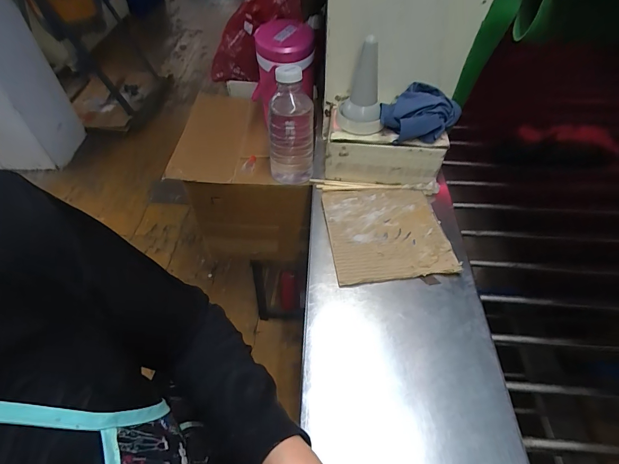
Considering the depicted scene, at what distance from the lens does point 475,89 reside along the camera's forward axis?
68.1cm

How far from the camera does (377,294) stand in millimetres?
483

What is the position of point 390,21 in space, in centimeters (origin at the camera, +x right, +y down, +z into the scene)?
(14.2, -37.0, 62.0)

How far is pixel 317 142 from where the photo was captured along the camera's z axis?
28.35 inches

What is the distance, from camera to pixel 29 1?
1666mm

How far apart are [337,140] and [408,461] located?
1.461 ft

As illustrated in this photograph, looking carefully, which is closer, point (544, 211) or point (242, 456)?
point (242, 456)

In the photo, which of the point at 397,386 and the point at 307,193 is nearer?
the point at 397,386

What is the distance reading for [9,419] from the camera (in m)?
0.145

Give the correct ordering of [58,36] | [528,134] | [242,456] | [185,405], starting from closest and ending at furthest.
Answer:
[185,405] → [242,456] → [528,134] → [58,36]

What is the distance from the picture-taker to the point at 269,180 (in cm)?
76.4

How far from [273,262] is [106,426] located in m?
0.838

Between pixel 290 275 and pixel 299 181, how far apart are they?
1.350 feet

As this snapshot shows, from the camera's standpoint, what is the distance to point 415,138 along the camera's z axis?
557 mm

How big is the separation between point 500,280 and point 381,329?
1.271 feet

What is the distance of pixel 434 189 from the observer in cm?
61.3

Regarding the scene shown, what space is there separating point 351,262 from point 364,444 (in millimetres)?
229

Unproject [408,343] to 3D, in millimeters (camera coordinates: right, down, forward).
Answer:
(124, 140, 440)

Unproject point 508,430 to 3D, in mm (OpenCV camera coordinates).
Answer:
(214, 213, 380)

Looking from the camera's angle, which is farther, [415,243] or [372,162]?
[372,162]

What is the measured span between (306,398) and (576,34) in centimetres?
70.2

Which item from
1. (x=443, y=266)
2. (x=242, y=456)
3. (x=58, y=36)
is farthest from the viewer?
(x=58, y=36)

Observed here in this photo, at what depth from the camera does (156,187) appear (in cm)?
181.3
